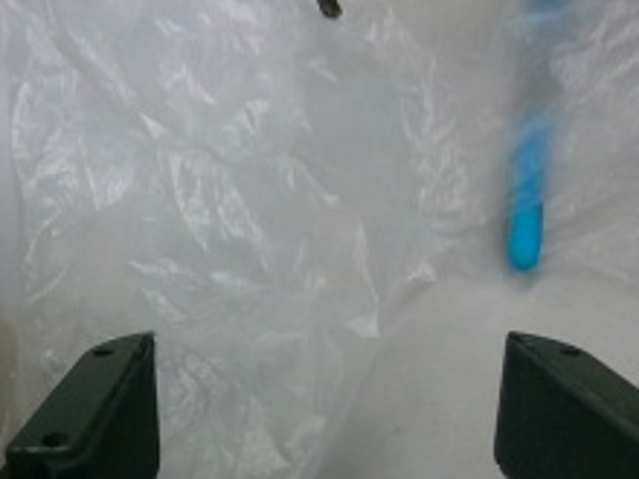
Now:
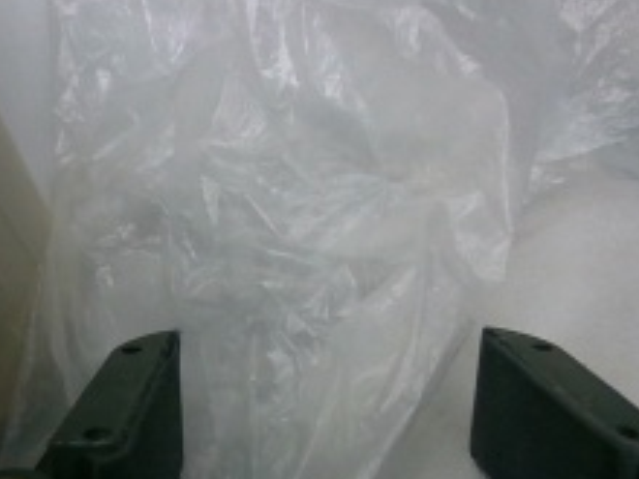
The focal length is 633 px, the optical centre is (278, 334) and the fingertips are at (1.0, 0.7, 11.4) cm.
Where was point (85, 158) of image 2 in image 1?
[45, 295]
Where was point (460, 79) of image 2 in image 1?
[328, 211]
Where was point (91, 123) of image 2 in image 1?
[47, 271]
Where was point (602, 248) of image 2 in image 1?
[446, 327]
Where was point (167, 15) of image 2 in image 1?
[106, 179]
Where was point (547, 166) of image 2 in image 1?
[398, 268]
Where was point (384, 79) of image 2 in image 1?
[274, 215]
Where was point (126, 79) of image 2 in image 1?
[75, 234]
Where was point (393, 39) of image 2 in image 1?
[277, 183]
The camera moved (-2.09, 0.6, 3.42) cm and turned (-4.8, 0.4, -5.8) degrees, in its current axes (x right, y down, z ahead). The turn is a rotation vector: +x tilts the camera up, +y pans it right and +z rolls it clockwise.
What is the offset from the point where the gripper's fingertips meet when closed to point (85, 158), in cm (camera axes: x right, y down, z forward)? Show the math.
In image 1: (45, 295)
Lens distortion: small
Corrected for the turn = (45, 295) rotated by (4.8, -0.4, 5.8) degrees = (45, 217)
Shift in y = 217 - 158 = 59 px
Pixels from centre = 217 - 334 = -117 px
Depth = (focal length * move down - pixels from centre * move ahead) / shift = (633 * 0.6 - (-117) * 3.42) / 59 = (379.8 - (-400.14)) / 59 = 779.94 / 59 = 13.2 cm
Right of the camera = (x - centre x) * depth / focal length = (85 - 278) * 13.2 / 633 = -4.0 cm
Down from the camera = (y - centre y) * depth / focal length = (158 - 334) * 13.2 / 633 = -3.7 cm
From the fingertips = (right, down, depth) - fingertips = (-4.0, -3.7, 13.2) - (1.0, 0.7, 11.4) = (-5.0, -4.4, 1.8) cm
If I closed now, would that point be between the fingertips? no
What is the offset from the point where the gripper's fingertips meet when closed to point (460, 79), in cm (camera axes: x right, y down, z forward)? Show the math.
In image 1: (328, 211)
Lens distortion: small
Corrected for the turn = (328, 211) rotated by (4.8, -0.4, 5.8) degrees = (340, 161)
Shift in x = 340 - 460 = -120 px
Pixels from centre = 340 - 278 = 62 px
Depth = (focal length * move right - pixels from centre * move ahead) / shift = (633 * (-2.09) - 62 * 3.42) / (-120) = (-1322.97 - 212.04) / (-120) = -1535.01 / (-120) = 12.8 cm
Right of the camera = (x - centre x) * depth / focal length = (460 - 278) * 12.8 / 633 = 3.7 cm
Down from the camera = (y - centre y) * depth / focal length = (79 - 334) * 12.8 / 633 = -5.2 cm
From the fingertips = (right, down, depth) - fingertips = (3.7, -5.2, 12.8) - (1.0, 0.7, 11.4) = (2.7, -5.9, 1.4) cm
If I closed now, would that point be between the fingertips? no
